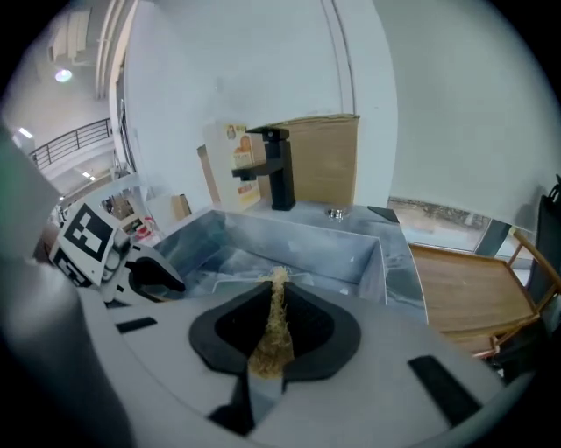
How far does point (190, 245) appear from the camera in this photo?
0.32 meters

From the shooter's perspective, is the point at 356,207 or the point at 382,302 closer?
the point at 382,302

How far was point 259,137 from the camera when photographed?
33.1 cm

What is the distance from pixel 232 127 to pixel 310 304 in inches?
12.66

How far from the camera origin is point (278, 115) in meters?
0.32

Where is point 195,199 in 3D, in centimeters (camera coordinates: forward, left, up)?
(72.6, 52.4, 12.4)

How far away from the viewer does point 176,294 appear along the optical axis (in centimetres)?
25.2

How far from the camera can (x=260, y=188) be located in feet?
1.21

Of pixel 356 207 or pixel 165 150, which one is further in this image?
pixel 165 150

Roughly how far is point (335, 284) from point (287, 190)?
23.4cm

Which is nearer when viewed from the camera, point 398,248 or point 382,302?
point 382,302

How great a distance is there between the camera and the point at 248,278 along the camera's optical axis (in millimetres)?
302

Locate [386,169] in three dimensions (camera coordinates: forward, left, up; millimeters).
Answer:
(245, -242, 115)

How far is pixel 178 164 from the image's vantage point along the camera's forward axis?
2.131ft

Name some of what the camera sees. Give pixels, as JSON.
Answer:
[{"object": "sponge", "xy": [273, 341]}]

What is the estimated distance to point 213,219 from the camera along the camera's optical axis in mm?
374

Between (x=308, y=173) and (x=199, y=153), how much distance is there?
509 mm

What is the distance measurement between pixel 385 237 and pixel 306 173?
0.770ft
